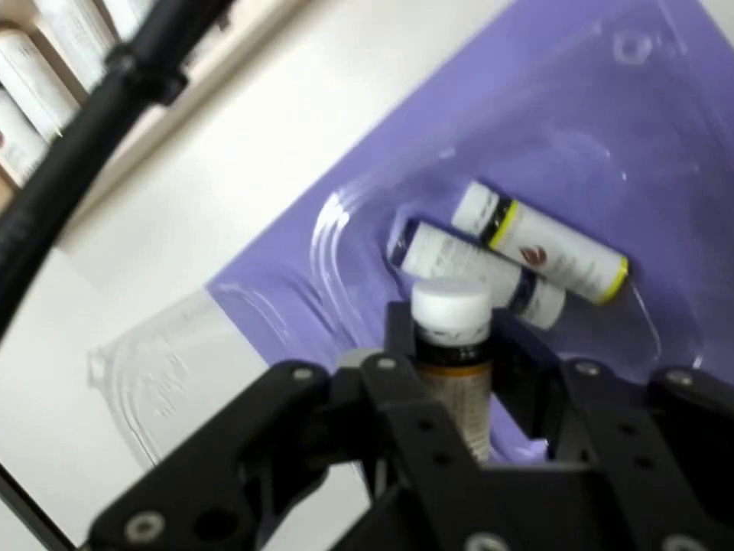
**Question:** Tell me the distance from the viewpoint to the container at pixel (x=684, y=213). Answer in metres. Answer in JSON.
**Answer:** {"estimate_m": 0.257}

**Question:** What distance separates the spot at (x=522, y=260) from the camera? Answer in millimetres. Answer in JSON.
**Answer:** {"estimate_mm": 251}

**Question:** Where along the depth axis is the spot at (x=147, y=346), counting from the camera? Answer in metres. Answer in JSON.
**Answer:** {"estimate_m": 0.317}

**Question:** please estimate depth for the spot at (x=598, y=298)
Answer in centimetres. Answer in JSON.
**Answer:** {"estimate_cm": 25.1}

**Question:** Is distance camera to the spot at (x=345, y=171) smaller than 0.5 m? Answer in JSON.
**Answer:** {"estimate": true}

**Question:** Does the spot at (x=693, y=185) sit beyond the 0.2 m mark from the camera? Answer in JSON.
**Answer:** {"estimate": true}

